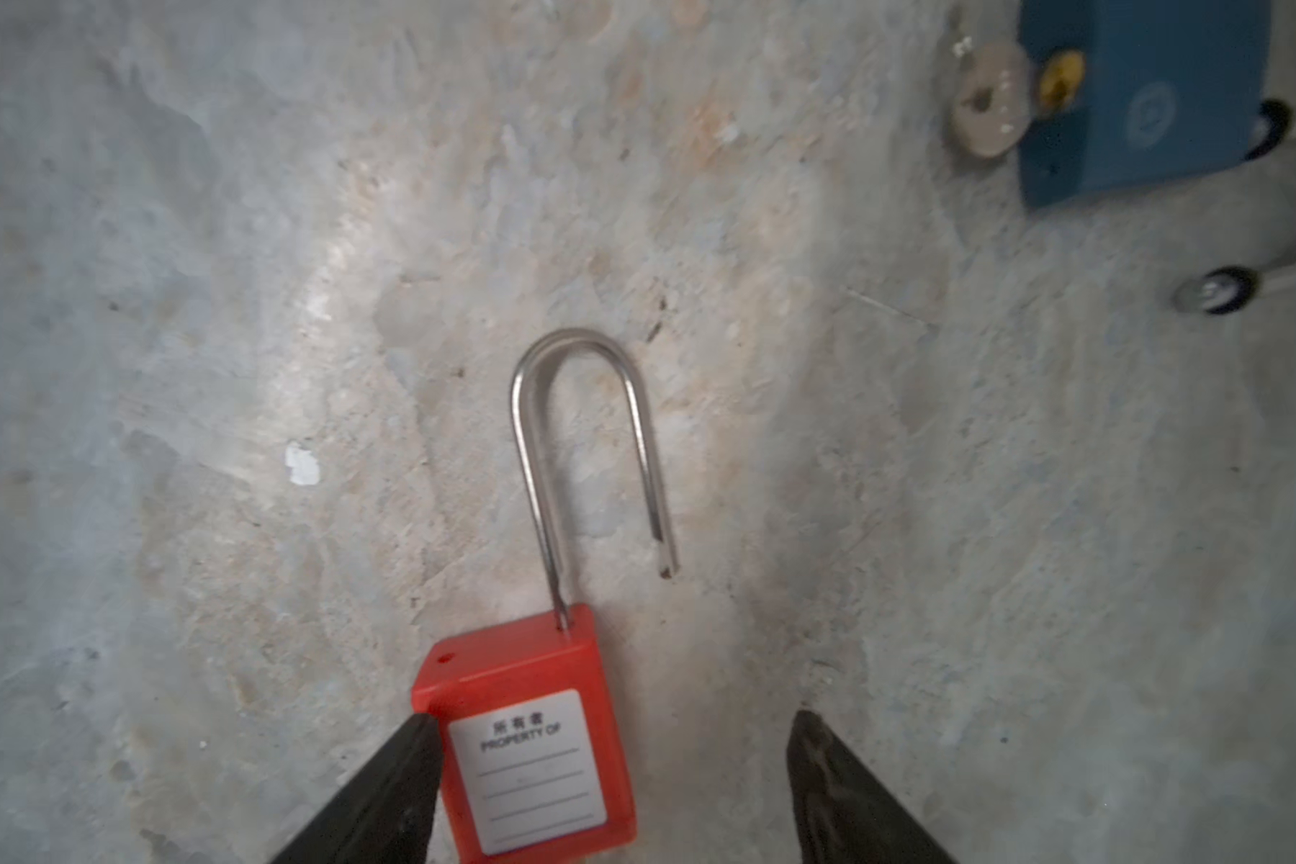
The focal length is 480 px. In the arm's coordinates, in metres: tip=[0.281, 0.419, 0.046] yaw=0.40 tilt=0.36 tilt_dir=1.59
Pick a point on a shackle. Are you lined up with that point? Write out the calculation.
Shackle: at (565, 340)
Spot straight below the gripper: (590, 720)
Gap right in the picture ≈ -0.003 m
Gap up in the picture ≈ 0.074 m
Picture right, in the arm's axes = (cos(yaw), sin(yaw)) = (cos(0.40), sin(0.40)) = (0.921, 0.389)
Picture up, in the arm's axes = (-sin(yaw), cos(yaw)) = (-0.389, 0.921)
Move = gap right × picture right + gap up × picture up = -0.003 × (0.921, 0.389) + 0.074 × (-0.389, 0.921) = (-0.032, 0.067) m
Target = tip + move = (0.281, 0.419) + (-0.032, 0.067) = (0.249, 0.486) m
Length of the move = √((-0.032)² + 0.067²) = 0.074 m
Lined up (within 0.02 m)? 0.074 ≥ 0.02, so no
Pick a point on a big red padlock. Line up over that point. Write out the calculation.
Big red padlock: at (513, 682)
Spot straight below the gripper: (590, 720)
Gap right in the picture ≈ -0.016 m
Gap up in the picture ≈ 0.009 m
Picture right, in the arm's axes = (cos(yaw), sin(yaw)) = (cos(0.40), sin(0.40)) = (0.921, 0.389)
Picture up, in the arm's axes = (-sin(yaw), cos(yaw)) = (-0.389, 0.921)
Move = gap right × picture right + gap up × picture up = -0.016 × (0.921, 0.389) + 0.009 × (-0.389, 0.921) = (-0.018, 0.002) m
Target = tip + move = (0.281, 0.419) + (-0.018, 0.002) = (0.263, 0.421) m
Length of the move = √((-0.018)² + 0.002²) = 0.018 m
Lined up before the move (within 0.02 m)? 0.018 < 0.02, so yes
